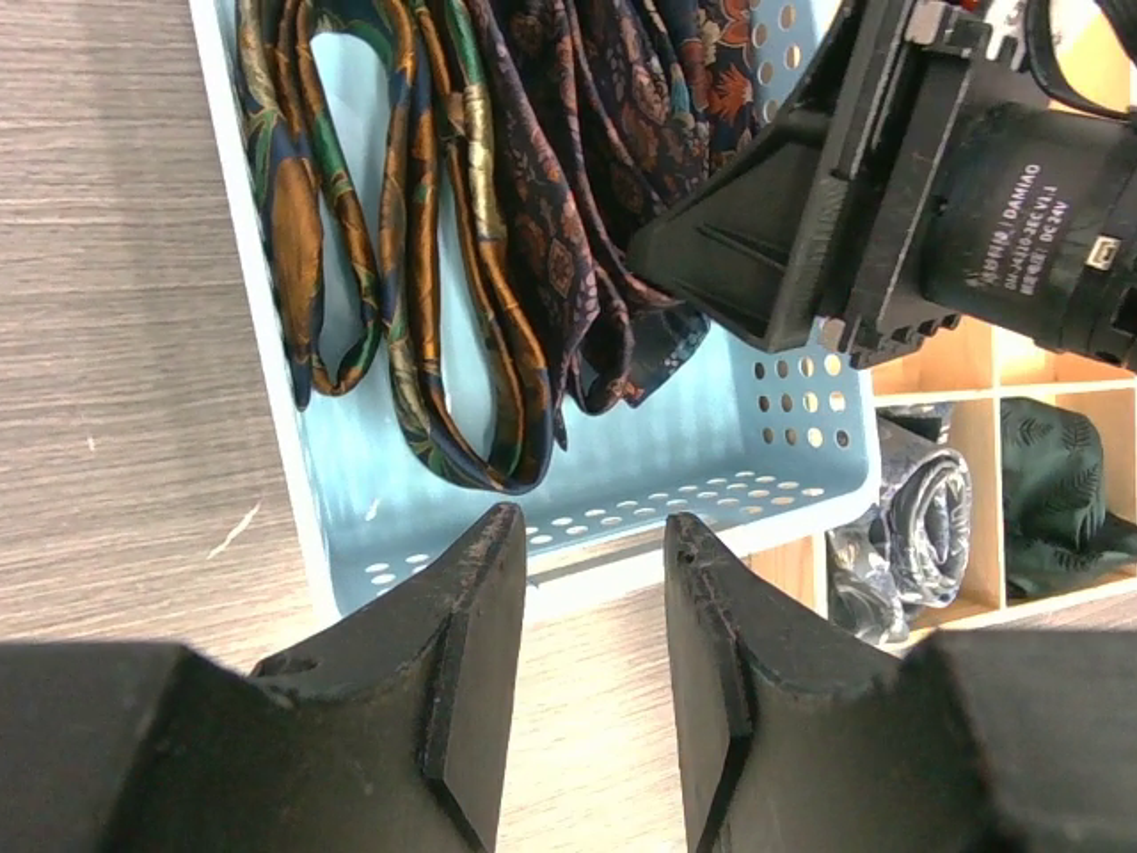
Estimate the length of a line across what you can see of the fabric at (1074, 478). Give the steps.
Real span ≈ 8.6 cm
Opposite edges: (1072, 412), (1079, 584)
Span in pixels = √((1079 - 1072)² + (584 - 412)²) = 172 px
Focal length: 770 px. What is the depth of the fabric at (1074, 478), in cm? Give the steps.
Distance from the camera = focal length · real span / span in pixels = 770 · 8.6 / 172 = 38.5 cm
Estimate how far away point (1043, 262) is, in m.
0.18
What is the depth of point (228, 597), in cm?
28.1
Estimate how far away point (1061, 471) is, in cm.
38.5
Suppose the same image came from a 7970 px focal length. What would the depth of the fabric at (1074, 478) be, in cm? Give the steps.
Distance from the camera = focal length · real span / span in pixels = 7970 · 8.6 / 172 = 398.5 cm
